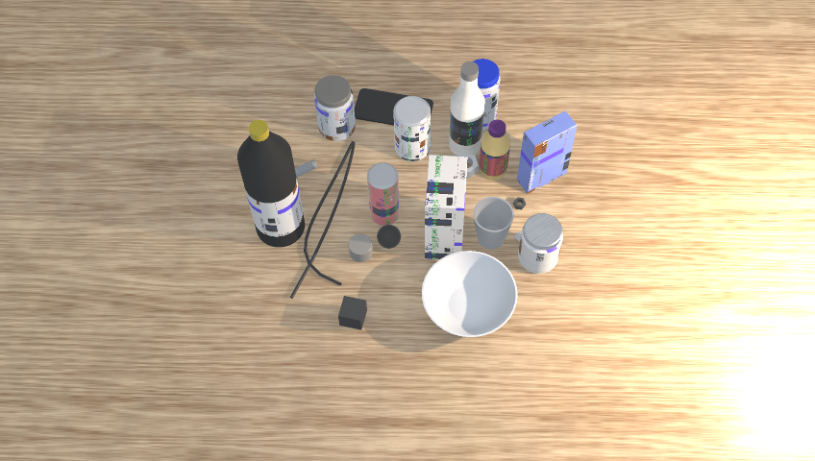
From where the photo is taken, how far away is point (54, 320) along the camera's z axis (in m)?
1.912

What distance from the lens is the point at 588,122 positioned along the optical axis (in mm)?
2100

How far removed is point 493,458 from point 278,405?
362 millimetres

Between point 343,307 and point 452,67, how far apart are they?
1.863 ft

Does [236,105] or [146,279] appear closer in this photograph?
[146,279]

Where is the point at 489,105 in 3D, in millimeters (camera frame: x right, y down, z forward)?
(149, -228, 2021)

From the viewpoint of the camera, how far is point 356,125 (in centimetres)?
210.2

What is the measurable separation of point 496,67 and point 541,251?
0.349 metres

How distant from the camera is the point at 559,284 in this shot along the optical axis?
6.347 feet

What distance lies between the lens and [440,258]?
77.04 inches

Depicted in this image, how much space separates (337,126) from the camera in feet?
6.680

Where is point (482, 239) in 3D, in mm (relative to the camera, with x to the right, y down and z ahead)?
(132, 16, 1941)

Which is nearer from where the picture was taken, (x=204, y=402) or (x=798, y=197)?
(x=204, y=402)

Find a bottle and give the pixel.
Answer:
[466,112]

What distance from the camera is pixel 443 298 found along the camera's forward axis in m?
1.918

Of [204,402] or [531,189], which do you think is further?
[531,189]

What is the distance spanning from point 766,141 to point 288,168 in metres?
0.907

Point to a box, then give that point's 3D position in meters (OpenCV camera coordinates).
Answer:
[546, 152], at (0.241, -0.136, 1.927)

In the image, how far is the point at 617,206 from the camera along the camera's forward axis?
6.592 ft
